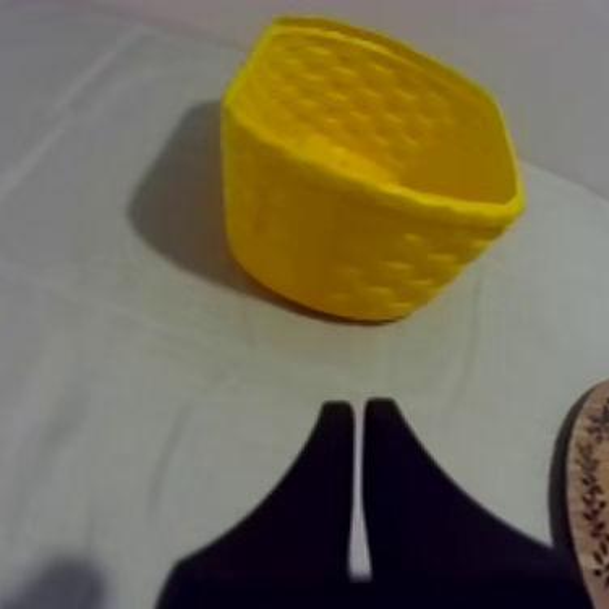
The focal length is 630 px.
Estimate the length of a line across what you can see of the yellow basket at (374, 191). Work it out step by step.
True size ≈ 17.3 cm
Edges: (223, 110), (488, 243)
Size in the image = √((488 - 223)² + (243 - 110)²) = 297 px
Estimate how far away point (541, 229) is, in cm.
62.1
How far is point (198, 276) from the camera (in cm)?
40.4
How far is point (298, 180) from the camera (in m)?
0.333
